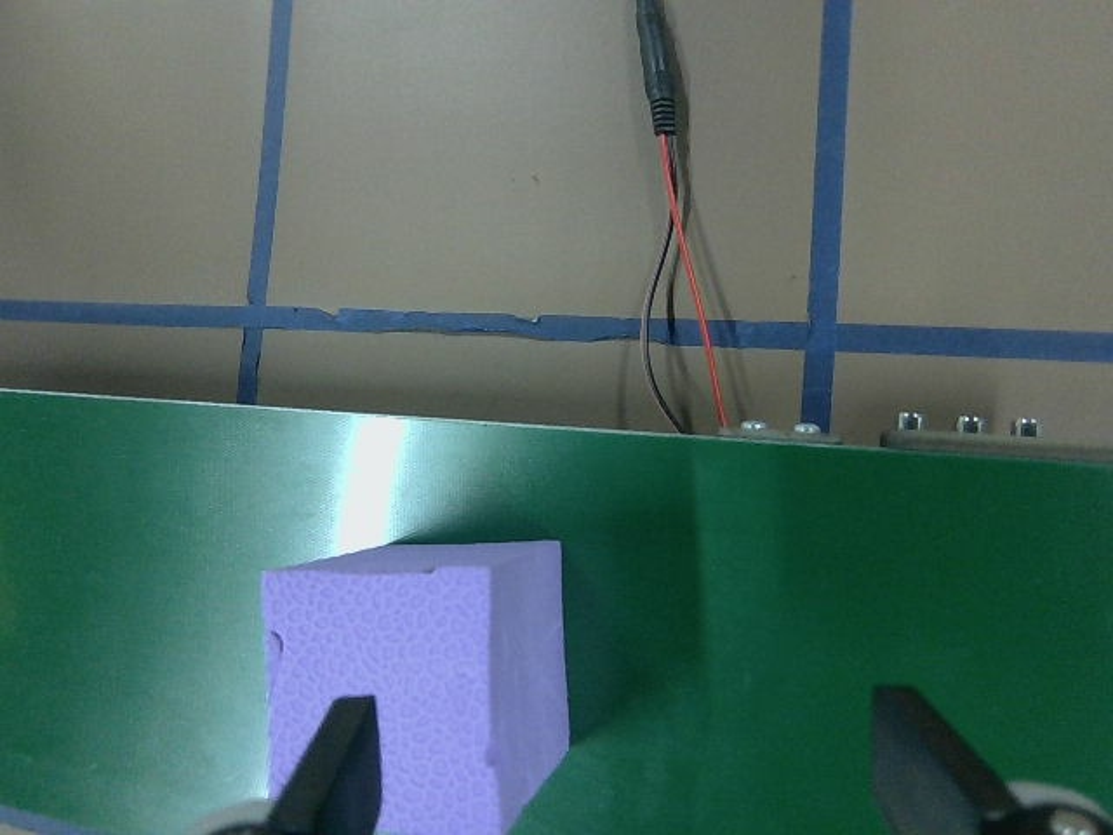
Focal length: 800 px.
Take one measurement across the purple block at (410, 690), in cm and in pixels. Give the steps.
True size ≈ 7.8 cm
Opposite edges: (266, 695), (565, 686)
Size in pixels = √((565 − 266)² + (695 − 686)²) = 299 px
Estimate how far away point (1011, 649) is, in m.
0.200
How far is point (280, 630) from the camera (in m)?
0.196
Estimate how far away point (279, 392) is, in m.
0.346
